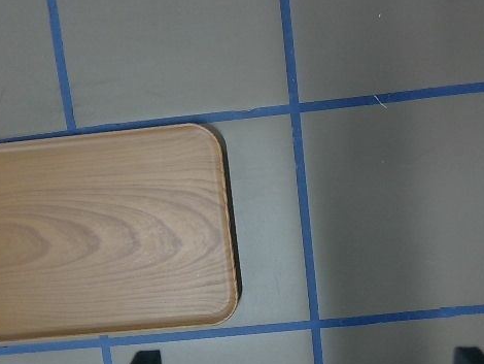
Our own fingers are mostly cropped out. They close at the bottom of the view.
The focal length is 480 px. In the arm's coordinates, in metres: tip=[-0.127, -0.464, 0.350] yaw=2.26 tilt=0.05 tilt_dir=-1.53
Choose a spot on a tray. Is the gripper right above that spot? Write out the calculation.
Tray: at (90, 233)
Going straight down, the gripper lands at: (294, 214)
Gap right in the picture ≈ -0.227 m
Gap up in the picture ≈ -0.018 m
Picture right, in the arm's axes = (cos(yaw), sin(yaw)) = (cos(2.26), sin(2.26)) = (-0.636, 0.772)
Picture up, in the arm's axes = (-sin(yaw), cos(yaw)) = (-0.772, -0.636)
Move = gap right * picture right + gap up * picture up = -0.227 * (-0.636, 0.772) + (-0.018) * (-0.772, -0.636) = (0.158, -0.164) m
Target = tip + move = (-0.127, -0.464) + (0.158, -0.164) = (0.031, -0.628) m
Length of the move = sqrt(0.158^2 + (-0.164)^2) = 0.228 m
Lined up (within 0.02 m)? 0.228 >= 0.02, so no
